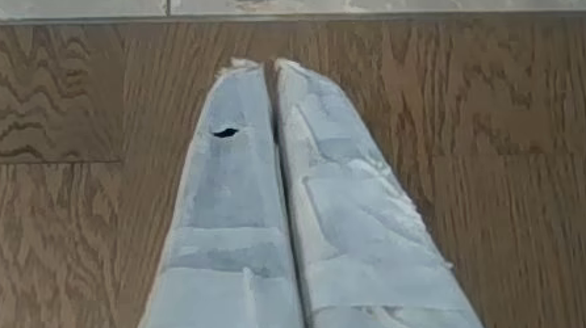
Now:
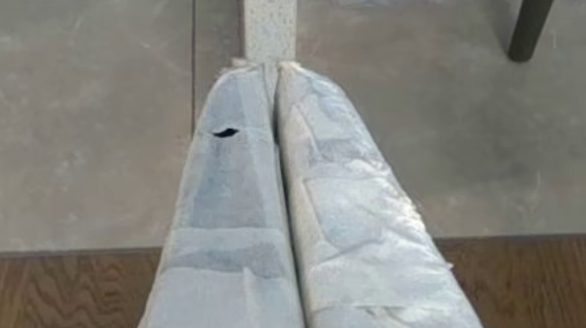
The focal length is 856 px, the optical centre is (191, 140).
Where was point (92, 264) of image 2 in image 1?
[51, 36]
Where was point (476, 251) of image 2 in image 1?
[496, 28]
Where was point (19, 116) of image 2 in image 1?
out of view
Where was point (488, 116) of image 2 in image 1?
out of view
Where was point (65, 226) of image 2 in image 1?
out of view
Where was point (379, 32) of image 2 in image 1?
out of view
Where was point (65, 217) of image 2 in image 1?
out of view
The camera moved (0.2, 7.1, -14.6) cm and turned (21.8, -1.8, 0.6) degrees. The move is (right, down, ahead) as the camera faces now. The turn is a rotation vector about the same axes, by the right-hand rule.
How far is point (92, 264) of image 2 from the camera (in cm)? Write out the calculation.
Match in image 1: (51, 36)
Lens distortion: small
Corrected for the turn = (51, 36) rotated by (-21.8, 1.8, -0.6) degrees = (76, 368)
Disparity in y = 368 - 264 = 104 px
Pixels from centre = 368 - 140 = 228 px
Depth = (focal length × move down - pixels from centre × move ahead) / disparity = (856 × 7.1 - 228 × (-14.6)) / 104 = (6077.6 - (-3328.8)) / 104 = 9406.4 / 104 = 90.4 cm
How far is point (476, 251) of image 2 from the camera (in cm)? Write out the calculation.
Match in image 1: (496, 28)
Lens distortion: small
Corrected for the turn = (496, 28) rotated by (-21.8, 1.8, -0.6) degrees = (535, 356)
Disparity in y = 356 - 251 = 105 px
Pixels from centre = 356 - 140 = 216 px
Depth = (focal length × move down - pixels from centre × move ahead) / disparity = (856 × 7.1 - 216 × (-14.6)) / 105 = (6077.6 - (-3153.6)) / 105 = 9231.2 / 105 = 87.9 cm
